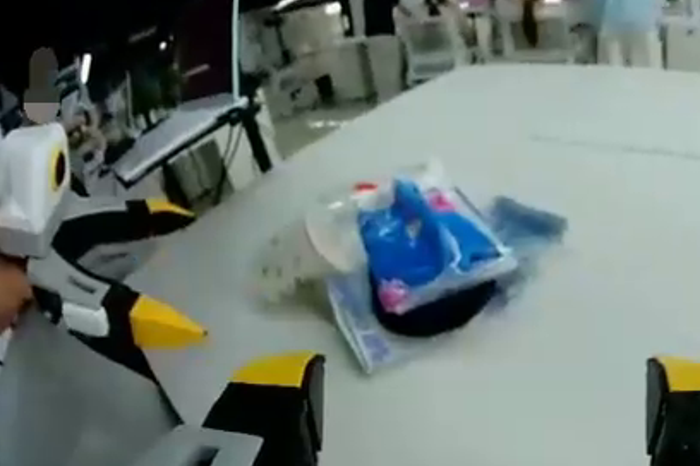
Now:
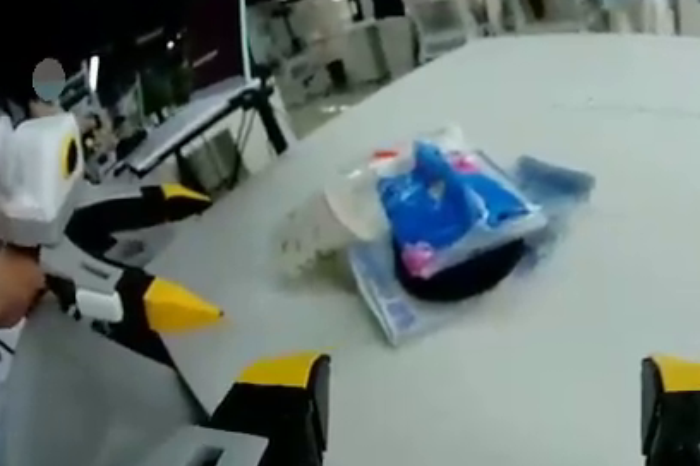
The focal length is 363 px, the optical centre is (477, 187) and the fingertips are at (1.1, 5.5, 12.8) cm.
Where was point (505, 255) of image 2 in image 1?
[476, 295]
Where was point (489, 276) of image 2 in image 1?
[461, 315]
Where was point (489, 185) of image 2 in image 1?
[464, 226]
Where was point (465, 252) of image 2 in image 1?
[438, 292]
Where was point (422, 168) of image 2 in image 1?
[401, 205]
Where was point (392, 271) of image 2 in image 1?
[368, 304]
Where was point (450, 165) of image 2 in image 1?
[427, 203]
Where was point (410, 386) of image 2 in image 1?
[387, 414]
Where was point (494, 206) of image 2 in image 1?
[467, 248]
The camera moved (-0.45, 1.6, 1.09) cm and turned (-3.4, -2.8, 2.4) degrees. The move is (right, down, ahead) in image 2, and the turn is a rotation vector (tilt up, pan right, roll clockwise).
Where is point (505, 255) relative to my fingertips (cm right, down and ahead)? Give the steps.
In image 1: (476, 295)
Lens distortion: too large to triangulate
Estimated depth ≈ 26.5 cm
Right of the camera = (x − centre x) × depth ÷ focal length = (505 − 477) × 26.5 ÷ 363 = 2.0 cm
Down from the camera = (y − centre y) × depth ÷ focal length = (255 − 187) × 26.5 ÷ 363 = 5.0 cm
From the fingertips = (right, down, depth) − fingertips = (2.0, 5.0, 26.5) − (1.1, 5.5, 12.8) = (0.9, -0.5, 13.7) cm
Between the fingers? no
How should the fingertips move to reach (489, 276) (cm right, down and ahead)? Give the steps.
In image 1: (461, 315)
Lens distortion: too large to triangulate
Estimated depth ≈ 25.4 cm
Right of the camera ≈ 0.9 cm
Down from the camera ≈ 6.4 cm
From the fingertips = (right, down, depth) − fingertips = (0.9, 6.4, 25.4) − (1.1, 5.5, 12.8) = (-0.2, 0.9, 12.6) cm
Between the fingers? no
